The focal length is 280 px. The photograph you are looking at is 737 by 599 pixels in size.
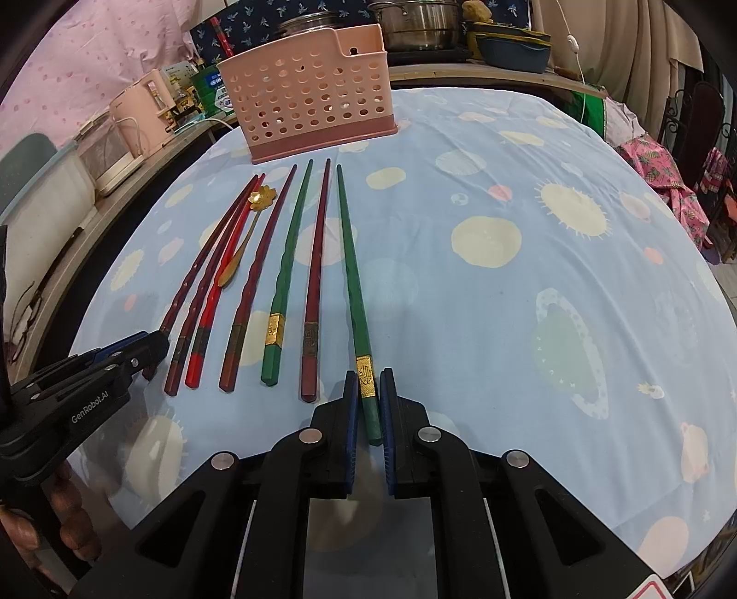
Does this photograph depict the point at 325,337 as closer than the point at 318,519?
No

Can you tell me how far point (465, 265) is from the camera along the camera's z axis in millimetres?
155

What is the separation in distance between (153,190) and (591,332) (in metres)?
0.741

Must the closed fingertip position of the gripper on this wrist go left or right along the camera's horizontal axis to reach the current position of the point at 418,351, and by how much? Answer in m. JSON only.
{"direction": "right", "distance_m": 0.021}

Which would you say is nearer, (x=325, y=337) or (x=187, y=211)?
(x=325, y=337)

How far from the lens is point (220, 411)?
128 millimetres

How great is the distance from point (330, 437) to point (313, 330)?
0.233 ft

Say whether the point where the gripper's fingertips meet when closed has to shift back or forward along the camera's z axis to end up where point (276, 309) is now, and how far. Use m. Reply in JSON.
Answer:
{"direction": "forward", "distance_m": 0.026}

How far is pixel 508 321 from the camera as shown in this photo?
13.1 centimetres

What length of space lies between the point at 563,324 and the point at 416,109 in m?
0.368

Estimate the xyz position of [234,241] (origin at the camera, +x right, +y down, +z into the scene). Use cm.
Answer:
(-11.0, -5.5, 20.8)

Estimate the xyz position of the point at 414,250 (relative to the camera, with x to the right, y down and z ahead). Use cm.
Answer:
(2.7, -3.6, 16.8)

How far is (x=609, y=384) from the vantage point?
0.329ft

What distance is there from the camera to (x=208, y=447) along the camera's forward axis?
0.384ft

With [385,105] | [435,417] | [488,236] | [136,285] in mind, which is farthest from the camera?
[385,105]

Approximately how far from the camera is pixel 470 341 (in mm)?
129

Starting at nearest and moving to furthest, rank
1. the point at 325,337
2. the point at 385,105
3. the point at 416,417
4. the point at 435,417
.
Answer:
the point at 416,417
the point at 435,417
the point at 325,337
the point at 385,105

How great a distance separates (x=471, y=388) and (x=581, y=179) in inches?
9.02

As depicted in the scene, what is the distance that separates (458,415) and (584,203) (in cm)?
19.9

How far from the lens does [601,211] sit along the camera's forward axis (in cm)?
16.5

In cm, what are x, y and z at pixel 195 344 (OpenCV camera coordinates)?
(-10.9, 2.2, 15.3)

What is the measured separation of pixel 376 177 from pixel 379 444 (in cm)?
20.5

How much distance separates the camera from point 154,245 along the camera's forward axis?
0.815 ft

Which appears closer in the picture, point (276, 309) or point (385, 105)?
point (276, 309)

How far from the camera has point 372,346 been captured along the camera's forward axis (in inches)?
5.38

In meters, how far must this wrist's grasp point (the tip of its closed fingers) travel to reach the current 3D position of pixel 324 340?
0.035

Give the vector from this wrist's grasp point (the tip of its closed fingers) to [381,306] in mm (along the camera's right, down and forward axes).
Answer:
(5, -38, 20)
